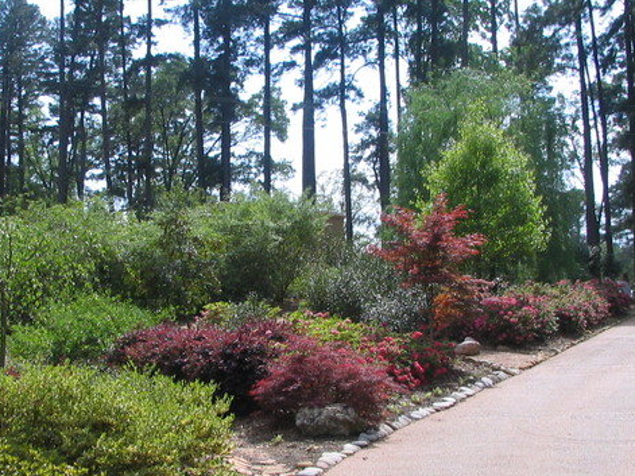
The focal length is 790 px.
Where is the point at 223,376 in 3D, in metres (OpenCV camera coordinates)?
(-1.16, 1.71, 9.60)

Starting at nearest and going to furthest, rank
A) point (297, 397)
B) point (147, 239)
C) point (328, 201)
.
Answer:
1. point (297, 397)
2. point (147, 239)
3. point (328, 201)

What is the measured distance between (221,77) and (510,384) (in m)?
24.7

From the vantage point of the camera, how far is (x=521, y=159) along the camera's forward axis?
20635 mm

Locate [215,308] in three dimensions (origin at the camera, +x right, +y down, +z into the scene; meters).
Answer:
(-1.75, 1.20, 13.33)

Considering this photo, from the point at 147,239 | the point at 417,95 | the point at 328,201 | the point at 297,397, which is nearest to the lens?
the point at 297,397

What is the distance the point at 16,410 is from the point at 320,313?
366 inches

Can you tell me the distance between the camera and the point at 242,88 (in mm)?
35760

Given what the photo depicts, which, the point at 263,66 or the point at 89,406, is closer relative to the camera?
the point at 89,406

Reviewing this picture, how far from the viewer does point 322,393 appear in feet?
28.4

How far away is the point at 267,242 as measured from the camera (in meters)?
17.9

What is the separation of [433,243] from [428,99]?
13.3 m

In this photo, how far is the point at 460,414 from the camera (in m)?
9.69

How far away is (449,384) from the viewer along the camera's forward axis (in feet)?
38.1

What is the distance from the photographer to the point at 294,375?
8.69 m

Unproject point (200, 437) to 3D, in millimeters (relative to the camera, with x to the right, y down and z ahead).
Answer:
(-876, 1496, 5783)

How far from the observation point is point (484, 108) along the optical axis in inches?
936

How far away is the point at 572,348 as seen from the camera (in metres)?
16.0

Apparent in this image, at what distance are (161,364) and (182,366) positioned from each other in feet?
1.17

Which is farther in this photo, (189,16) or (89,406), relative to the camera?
(189,16)

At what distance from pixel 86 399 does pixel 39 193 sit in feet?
138

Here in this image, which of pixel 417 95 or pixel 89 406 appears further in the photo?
pixel 417 95

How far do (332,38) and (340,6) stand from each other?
58.3 inches
